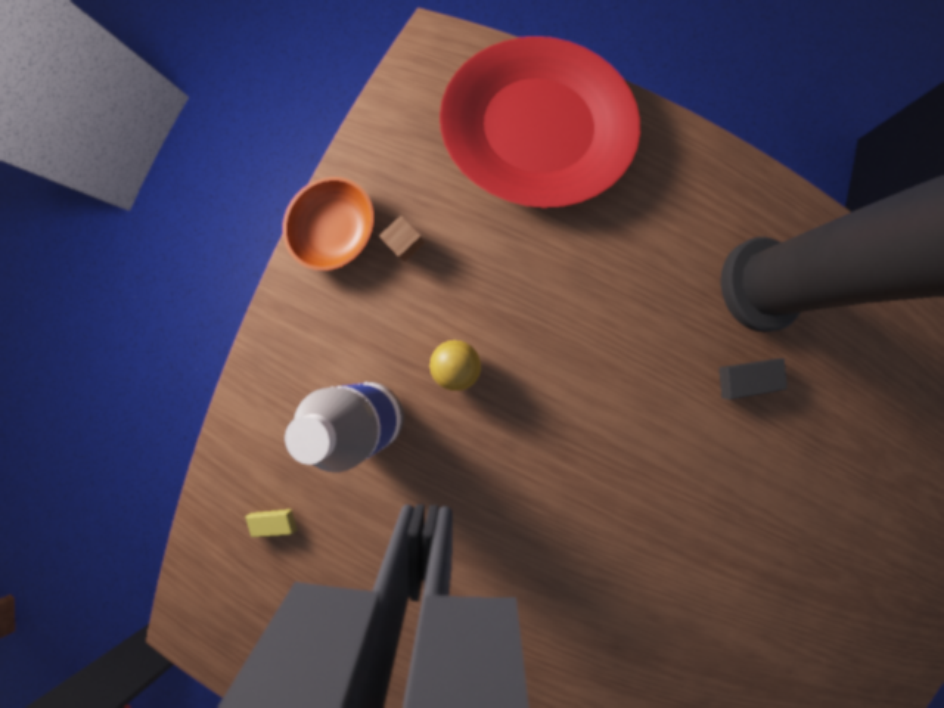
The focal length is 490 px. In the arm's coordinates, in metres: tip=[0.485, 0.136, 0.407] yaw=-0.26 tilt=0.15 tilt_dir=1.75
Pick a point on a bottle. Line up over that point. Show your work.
Bottle: at (344, 425)
Where the gripper would land: (488, 407)
Offset right in the picture ≈ -0.089 m
Offset up in the picture ≈ -0.004 m
Picture right, in the arm's axes = (cos(yaw), sin(yaw)) = (cos(-0.26), sin(-0.26)) = (0.966, -0.257)
Picture up, in the arm's axes = (-sin(yaw), cos(yaw)) = (0.257, 0.966)
Move = offset right × picture right + offset up × picture up = -0.089 × (0.966, -0.257) + (-0.004) × (0.257, 0.966) = (-0.087, 0.019) m
Target = tip + move = (0.485, 0.136) + (-0.087, 0.019) = (0.398, 0.155) m
Length of the move = √((-0.087)² + 0.019²) = 0.089 m
Lined up to begin with (within 0.02 m)? 0.089 ≥ 0.02, so no
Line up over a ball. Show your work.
Ball: at (455, 365)
Where the gripper would land: (488, 407)
Offset right in the picture ≈ -0.026 m
Offset up in the picture ≈ 0.038 m
Picture right, in the arm's axes = (cos(yaw), sin(yaw)) = (cos(-0.26), sin(-0.26)) = (0.966, -0.257)
Picture up, in the arm's axes = (-sin(yaw), cos(yaw)) = (0.257, 0.966)
Move = offset right × picture right + offset up × picture up = -0.026 × (0.966, -0.257) + 0.038 × (0.257, 0.966) = (-0.015, 0.043) m
Target = tip + move = (0.485, 0.136) + (-0.015, 0.043) = (0.470, 0.179) m
Length of the move = √((-0.015)² + 0.043²) = 0.046 m
Lined up to begin with (within 0.02 m)? 0.046 ≥ 0.02, so no
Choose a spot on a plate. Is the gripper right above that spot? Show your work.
Plate: at (539, 121)
Where the gripper would land: (488, 407)
Offset right in the picture ≈ 0.044 m
Offset up in the picture ≈ 0.270 m
Picture right, in the arm's axes = (cos(yaw), sin(yaw)) = (cos(-0.26), sin(-0.26)) = (0.966, -0.257)
Picture up, in the arm's axes = (-sin(yaw), cos(yaw)) = (0.257, 0.966)
Move = offset right × picture right + offset up × picture up = 0.044 × (0.966, -0.257) + 0.270 × (0.257, 0.966) = (0.112, 0.250) m
Target = tip + move = (0.485, 0.136) + (0.112, 0.250) = (0.597, 0.386) m
Length of the move = √(0.112² + 0.250²) = 0.274 m
Lined up (within 0.02 m)? 0.274 ≥ 0.02, so no
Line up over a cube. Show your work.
Cube: at (403, 239)
Where the gripper would land: (488, 407)
Offset right in the picture ≈ -0.075 m
Offset up in the picture ≈ 0.145 m
Picture right, in the arm's axes = (cos(yaw), sin(yaw)) = (cos(-0.26), sin(-0.26)) = (0.966, -0.257)
Picture up, in the arm's axes = (-sin(yaw), cos(yaw)) = (0.257, 0.966)
Move = offset right × picture right + offset up × picture up = -0.075 × (0.966, -0.257) + 0.145 × (0.257, 0.966) = (-0.035, 0.159) m
Target = tip + move = (0.485, 0.136) + (-0.035, 0.159) = (0.450, 0.295) m
Length of the move = √((-0.035)² + 0.159²) = 0.163 m
Lined up to begin with (within 0.02 m)? 0.163 ≥ 0.02, so no
